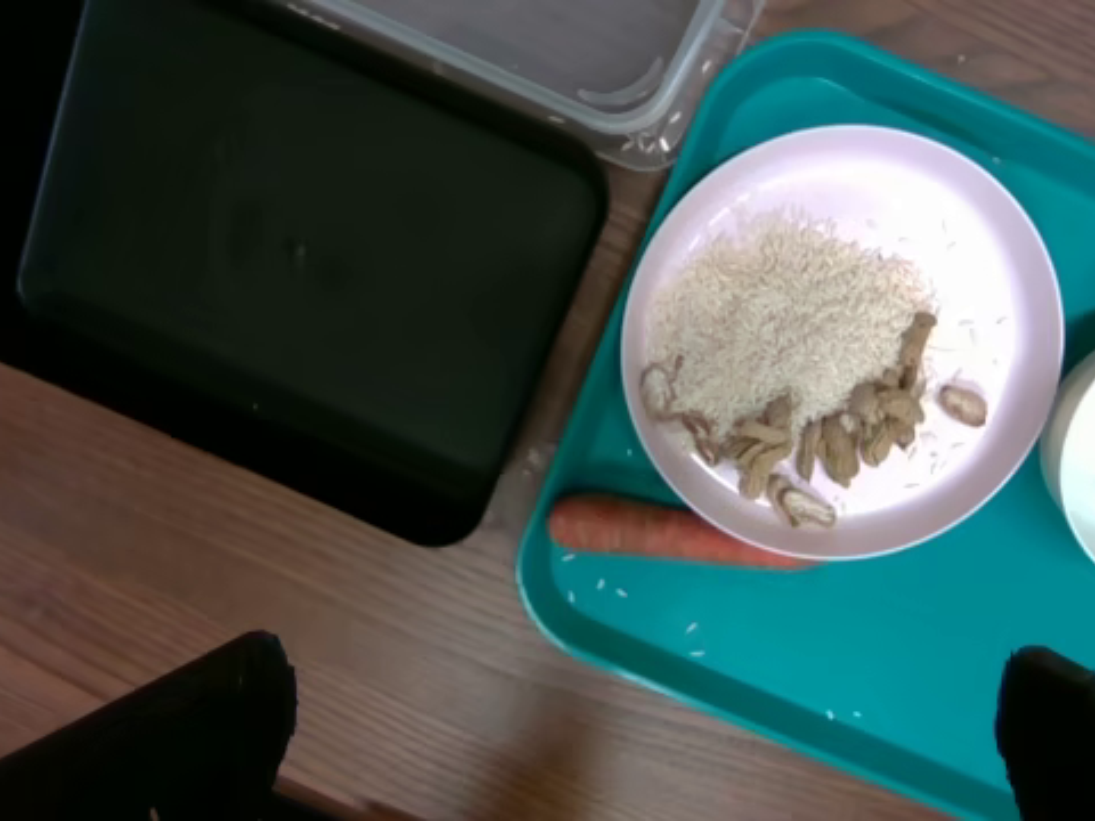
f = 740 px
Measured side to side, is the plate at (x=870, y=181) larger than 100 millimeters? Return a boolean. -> True
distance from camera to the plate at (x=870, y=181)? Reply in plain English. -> In this image, the depth of the plate at (x=870, y=181) is roughly 312 millimeters.
